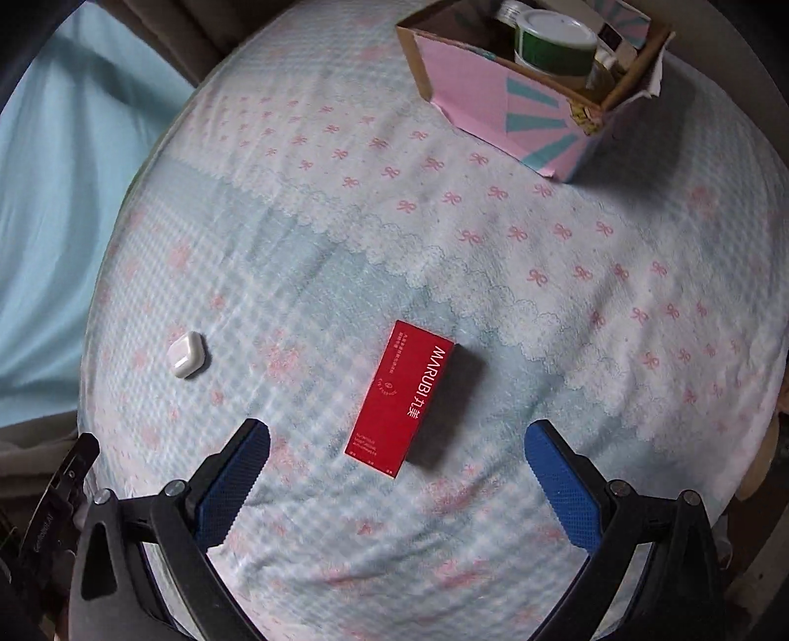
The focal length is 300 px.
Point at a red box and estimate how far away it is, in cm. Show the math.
Pixel: (414, 357)
Edge pixels: (369, 387), (426, 410)
Size in pixels = √((426 - 369)² + (410 - 387)²) = 61 px
Physical size ≈ 4.0 cm
Distance from the camera = focal length · physical size / size in pixels = 300 · 4.0 / 61 = 19.7 cm
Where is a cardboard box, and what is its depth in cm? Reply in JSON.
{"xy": [511, 103], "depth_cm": 15.9}
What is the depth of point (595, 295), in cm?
19.3
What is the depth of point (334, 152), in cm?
25.1
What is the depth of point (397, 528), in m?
0.23
